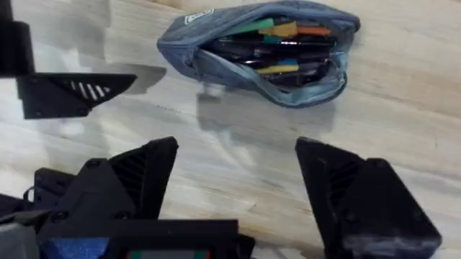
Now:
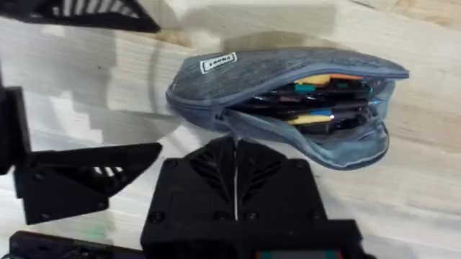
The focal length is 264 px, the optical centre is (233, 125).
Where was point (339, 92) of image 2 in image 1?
[306, 44]
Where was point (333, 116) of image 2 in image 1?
[299, 66]
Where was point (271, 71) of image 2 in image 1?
[234, 15]
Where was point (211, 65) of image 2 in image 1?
[193, 17]
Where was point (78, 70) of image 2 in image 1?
[90, 29]
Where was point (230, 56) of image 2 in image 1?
[208, 10]
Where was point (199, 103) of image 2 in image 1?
[177, 43]
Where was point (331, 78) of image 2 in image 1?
[299, 32]
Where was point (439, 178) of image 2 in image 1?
[411, 136]
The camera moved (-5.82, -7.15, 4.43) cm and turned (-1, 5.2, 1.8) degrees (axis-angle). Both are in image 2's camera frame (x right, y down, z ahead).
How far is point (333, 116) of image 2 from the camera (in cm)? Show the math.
Match in image 1: (299, 66)
Lens distortion: small
Corrected for the turn = (299, 66) rotated by (1, -5.2, -1.8) degrees = (272, 61)
Shift in x = 272 - 333 = -61 px
Pixels from centre = 272 - 233 = 39 px
Depth = (focal length × move right - pixels from centre × move ahead) / shift = (264 × (-5.82) - 39 × 4.43) / (-61) = (-1536.48 - 172.77) / (-61) = -1709.25 / (-61) = 28.0 cm
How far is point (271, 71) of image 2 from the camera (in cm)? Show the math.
Match in image 1: (234, 15)
Lens distortion: small
Corrected for the turn = (234, 15) rotated by (1, -5.2, -1.8) degrees = (206, 9)
Shift in x = 206 - 271 = -65 px
Pixels from centre = 206 - 233 = -27 px
Depth = (focal length × move right - pixels from centre × move ahead) / shift = (264 × (-5.82) - (-27) × 4.43) / (-65) = (-1536.48 - (-119.61)) / (-65) = -1416.87 / (-65) = 21.8 cm
